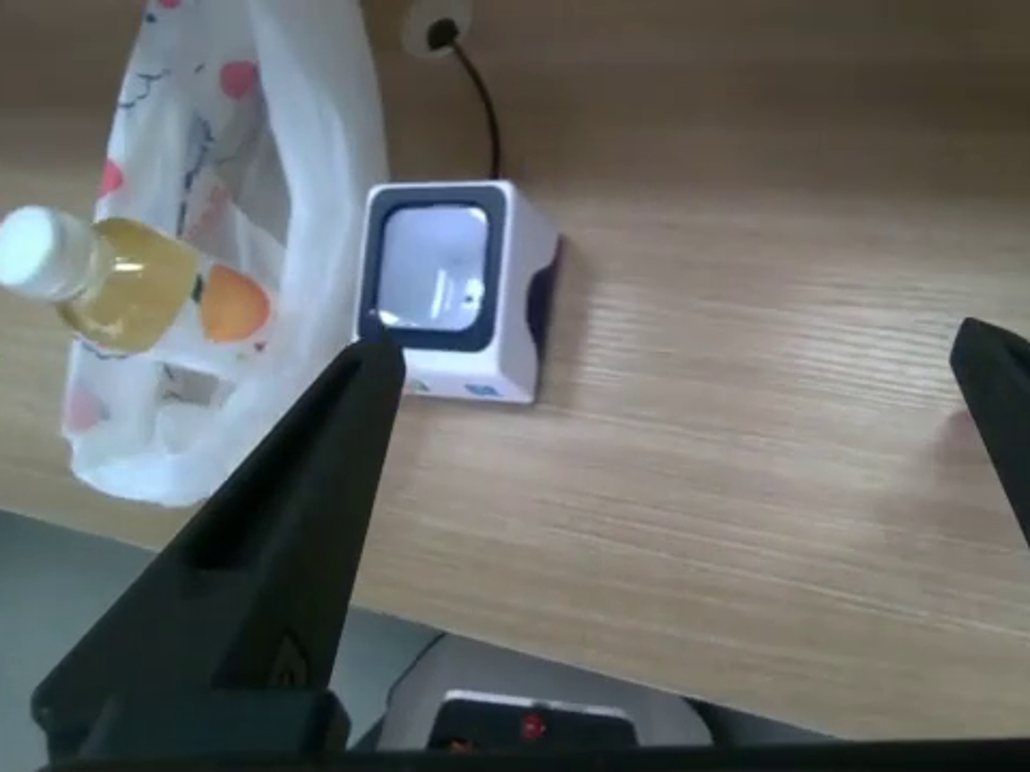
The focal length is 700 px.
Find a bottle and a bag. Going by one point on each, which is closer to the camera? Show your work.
Bottle: at (146, 299), depth ≈ 33.2 cm
Bag: at (243, 168), depth ≈ 48.9 cm
Depths: 33.2 < 48.9
Closer: bottle
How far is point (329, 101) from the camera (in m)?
0.42
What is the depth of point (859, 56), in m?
0.41
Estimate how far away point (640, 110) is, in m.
0.44
